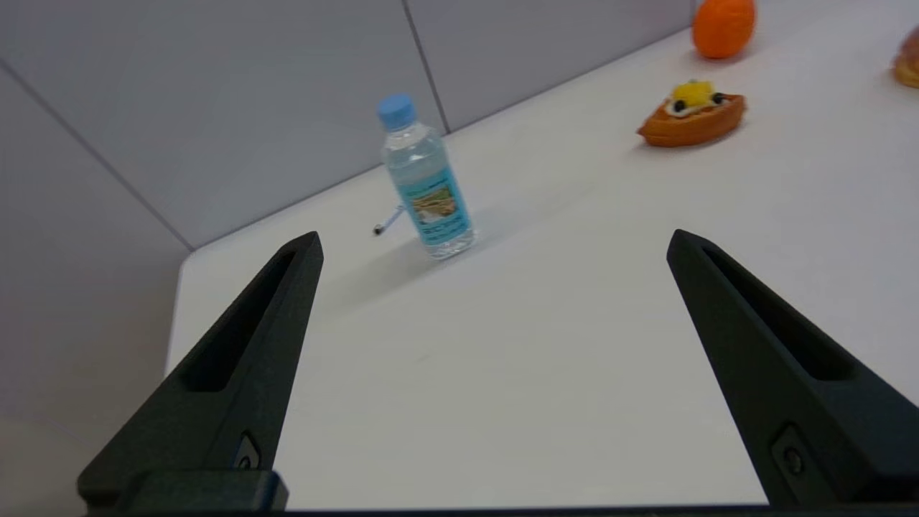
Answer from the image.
Is the blue label at (x=432, y=198) narrower than 10 cm or not?
A. No B. Yes
Answer:
B.
Quick check: is the bottle at (x=416, y=162) too wide for fingers that open to 10 cm?
A. Yes B. No
Answer:
B.
